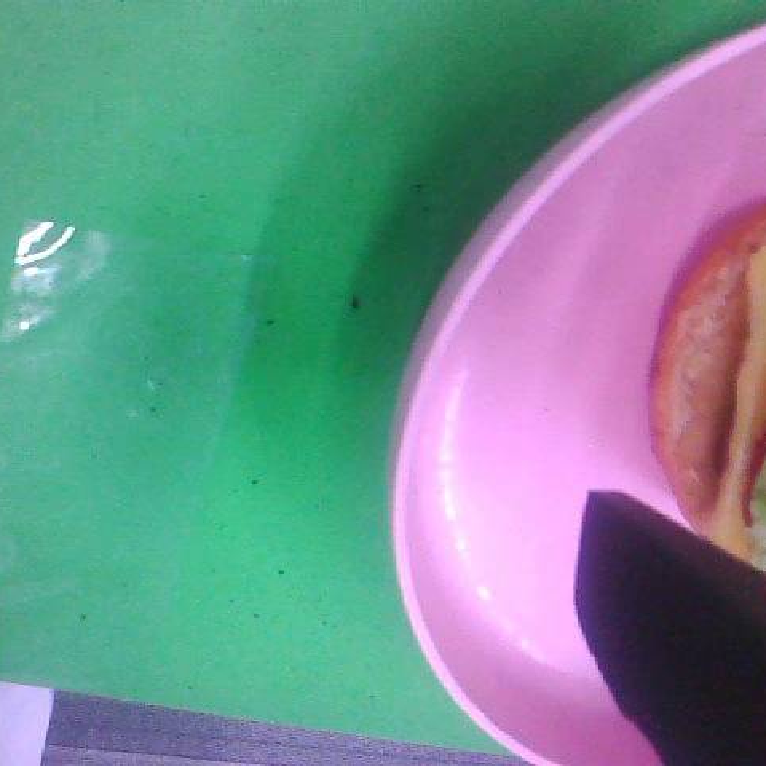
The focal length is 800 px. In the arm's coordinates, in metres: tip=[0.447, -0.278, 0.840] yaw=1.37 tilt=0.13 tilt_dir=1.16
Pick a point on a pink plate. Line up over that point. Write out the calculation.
Pink plate: pixel (506, 479)
Going straight down, the gripper lands at: (215, 345)
Offset right in the picture ≈ 0.076 m
Offset up in the picture ≈ -0.037 m
Picture right, in the arm's axes = (cos(yaw), sin(yaw)) = (cos(1.37), sin(1.37)) = (0.199, 0.980)
Picture up, in the arm's axes = (-sin(yaw), cos(yaw)) = (-0.980, 0.199)
Move = offset right × picture right + offset up × picture up = 0.076 × (0.199, 0.980) + (-0.037) × (-0.980, 0.199) = (0.051, 0.067) m
Target = tip + move = (0.447, -0.278) + (0.051, 0.067) = (0.498, -0.211) m
Distance to move = √(0.051² + 0.067²) = 0.084 m
Lined up to begin with (within 0.02 m)? 0.084 ≥ 0.02, so no
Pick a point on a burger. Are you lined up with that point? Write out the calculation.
Burger: pixel (714, 385)
Going straight down, the gripper lands at: (215, 345)
Offset right in the picture ≈ 0.121 m
Offset up in the picture ≈ -0.006 m
Picture right, in the arm's axes = (cos(yaw), sin(yaw)) = (cos(1.37), sin(1.37)) = (0.199, 0.980)
Picture up, in the arm's axes = (-sin(yaw), cos(yaw)) = (-0.980, 0.199)
Move = offset right × picture right + offset up × picture up = 0.121 × (0.199, 0.980) + (-0.006) × (-0.980, 0.199) = (0.030, 0.117) m
Target = tip + move = (0.447, -0.278) + (0.030, 0.117) = (0.477, -0.161) m
Distance to move = √(0.030² + 0.117²) = 0.121 m
Lined up (within 0.02 m)? 0.121 ≥ 0.02, so no
